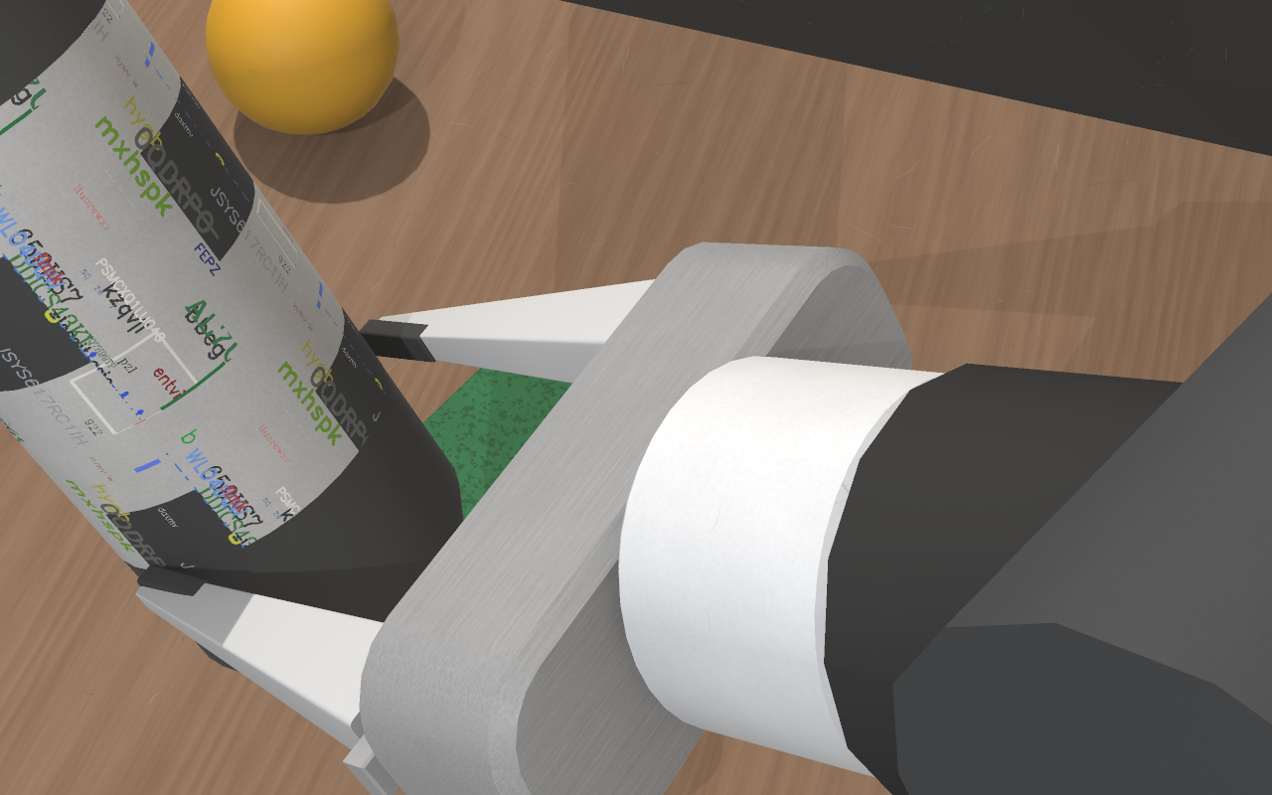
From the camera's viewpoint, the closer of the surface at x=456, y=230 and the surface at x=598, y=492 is the surface at x=598, y=492.
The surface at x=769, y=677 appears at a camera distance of 28.8 cm.
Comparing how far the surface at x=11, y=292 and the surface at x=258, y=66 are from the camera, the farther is the surface at x=258, y=66.
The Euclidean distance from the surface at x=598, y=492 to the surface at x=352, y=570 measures 11.5 cm.
